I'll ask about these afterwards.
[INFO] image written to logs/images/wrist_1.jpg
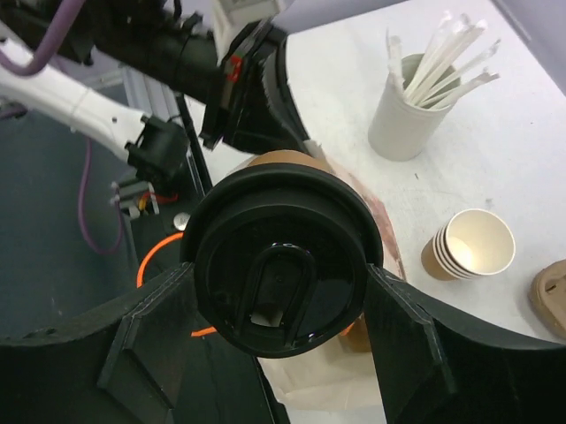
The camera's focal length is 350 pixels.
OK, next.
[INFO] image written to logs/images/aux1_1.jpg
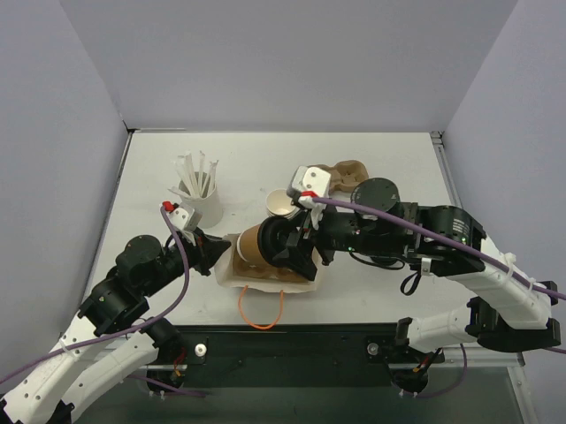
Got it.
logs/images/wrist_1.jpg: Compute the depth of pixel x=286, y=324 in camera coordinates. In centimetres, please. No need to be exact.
Pixel x=286, y=324 has a depth from the camera of 15 centimetres.
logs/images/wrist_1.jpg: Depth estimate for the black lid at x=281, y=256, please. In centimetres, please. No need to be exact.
The estimated depth of the black lid at x=281, y=256 from the camera is 14 centimetres.
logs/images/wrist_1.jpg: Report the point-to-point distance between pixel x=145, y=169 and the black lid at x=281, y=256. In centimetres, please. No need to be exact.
Between pixel x=145, y=169 and the black lid at x=281, y=256, the distance is 41 centimetres.
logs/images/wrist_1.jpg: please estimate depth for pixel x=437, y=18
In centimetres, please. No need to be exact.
The scene depth at pixel x=437, y=18 is 75 centimetres.
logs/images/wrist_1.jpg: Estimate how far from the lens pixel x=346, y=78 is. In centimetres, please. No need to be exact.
Seen from the camera, pixel x=346, y=78 lies at a depth of 70 centimetres.
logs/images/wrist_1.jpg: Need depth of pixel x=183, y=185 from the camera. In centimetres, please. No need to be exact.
The camera is separated from pixel x=183, y=185 by 61 centimetres.
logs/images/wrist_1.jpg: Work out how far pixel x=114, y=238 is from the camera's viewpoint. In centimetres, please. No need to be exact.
The depth of pixel x=114, y=238 is 59 centimetres.
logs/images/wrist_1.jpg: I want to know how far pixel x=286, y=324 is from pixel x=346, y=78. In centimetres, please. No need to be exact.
Taking depth into account, pixel x=286, y=324 and pixel x=346, y=78 are 65 centimetres apart.
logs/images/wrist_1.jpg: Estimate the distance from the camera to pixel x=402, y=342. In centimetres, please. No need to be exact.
Pixel x=402, y=342 is at a depth of 9 centimetres.
